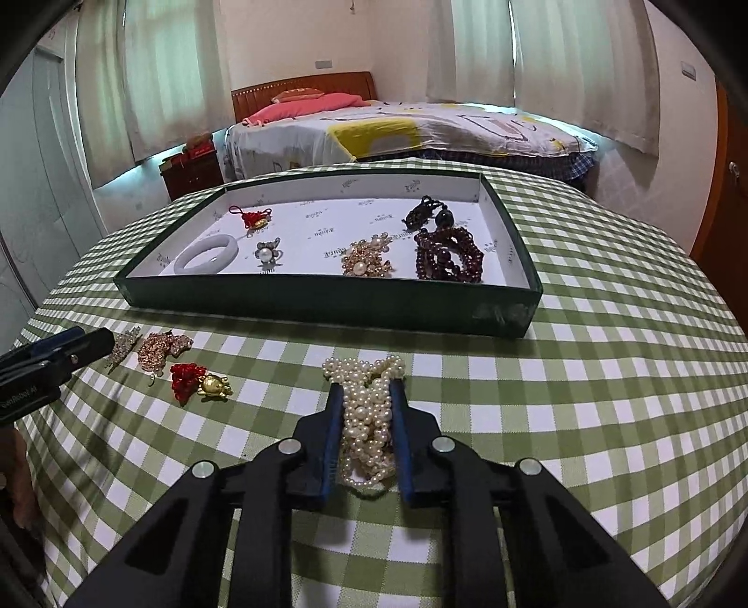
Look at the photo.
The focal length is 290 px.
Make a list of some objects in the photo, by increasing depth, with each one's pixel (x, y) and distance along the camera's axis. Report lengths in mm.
green jewelry box tray: [507, 311]; 134 mm
red and gold charm: [188, 379]; 137 mm
rose gold brooch: [153, 351]; 160 mm
silver brooch: [125, 342]; 169 mm
dark red bead bracelet: [434, 261]; 195 mm
silver brooch: [267, 253]; 215 mm
white bangle: [230, 251]; 238 mm
red and gold charm: [253, 220]; 280 mm
bed: [380, 131]; 528 mm
brown wooden nightstand: [182, 175]; 1610 mm
red pillow: [297, 94]; 1684 mm
red pillow: [329, 102]; 1712 mm

